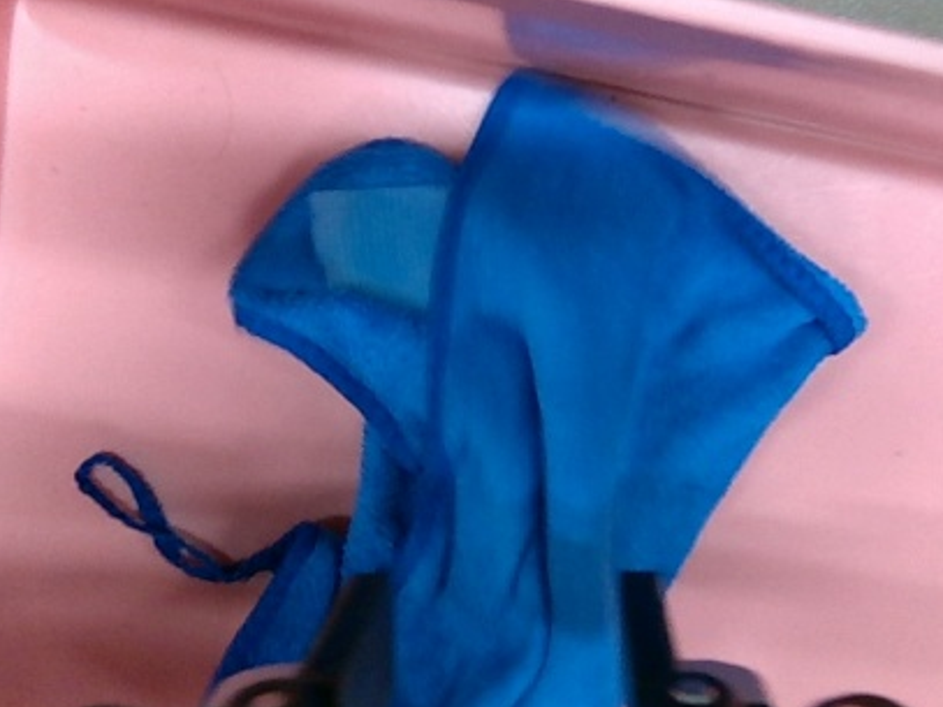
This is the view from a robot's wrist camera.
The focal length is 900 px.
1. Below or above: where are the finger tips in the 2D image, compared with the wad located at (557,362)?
In the 2D image, the finger tips are below the wad located at (557,362).
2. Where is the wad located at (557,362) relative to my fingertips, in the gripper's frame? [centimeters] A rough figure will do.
Go 1 cm right, 4 cm up and 2 cm forward.
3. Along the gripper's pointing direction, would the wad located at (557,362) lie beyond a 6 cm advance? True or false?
false
